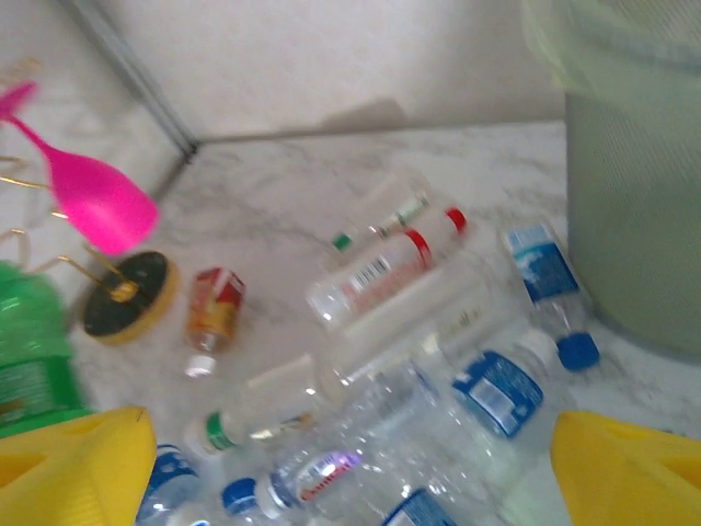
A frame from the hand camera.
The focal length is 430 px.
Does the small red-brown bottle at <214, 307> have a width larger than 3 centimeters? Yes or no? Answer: yes
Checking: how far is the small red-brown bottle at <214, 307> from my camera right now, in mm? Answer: Close to 508 millimeters.
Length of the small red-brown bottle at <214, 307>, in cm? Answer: I'd guess 13.3 centimeters.
